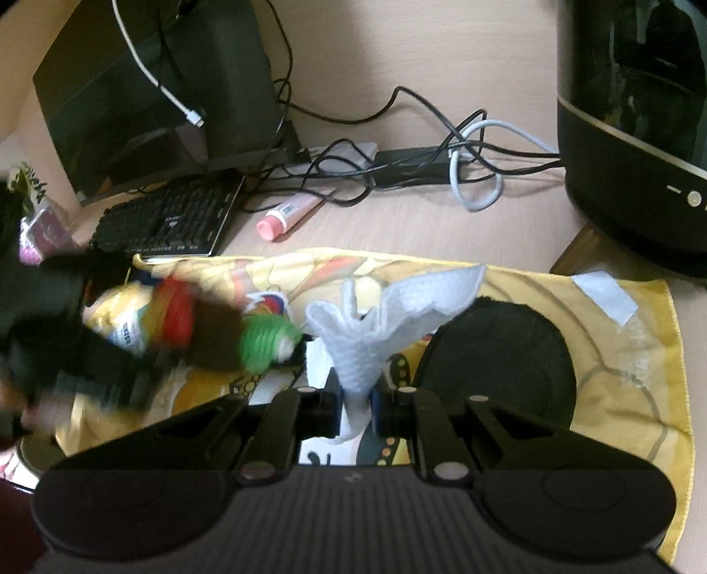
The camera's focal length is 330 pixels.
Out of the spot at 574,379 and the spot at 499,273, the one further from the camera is the spot at 499,273.
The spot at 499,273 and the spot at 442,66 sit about 0.270 m from each other.
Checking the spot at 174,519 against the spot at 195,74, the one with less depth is the spot at 174,519.
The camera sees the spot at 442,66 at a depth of 0.324 m.
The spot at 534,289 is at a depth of 0.245 m.
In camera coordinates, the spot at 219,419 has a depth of 0.073 m.
